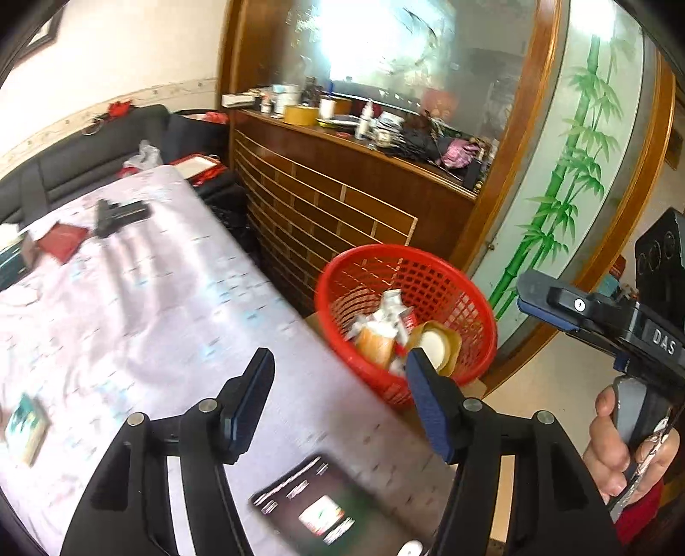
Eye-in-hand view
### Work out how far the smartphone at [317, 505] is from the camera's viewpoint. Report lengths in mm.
142 mm

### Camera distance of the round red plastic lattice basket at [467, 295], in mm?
316 mm

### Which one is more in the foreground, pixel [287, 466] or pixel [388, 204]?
Pixel [287, 466]

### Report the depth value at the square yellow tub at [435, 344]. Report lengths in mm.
329 mm

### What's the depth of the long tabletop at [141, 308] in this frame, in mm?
240 mm

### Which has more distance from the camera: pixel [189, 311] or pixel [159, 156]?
Pixel [159, 156]

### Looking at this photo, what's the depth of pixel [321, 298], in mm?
251 mm

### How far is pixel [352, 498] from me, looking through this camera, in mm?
149 mm

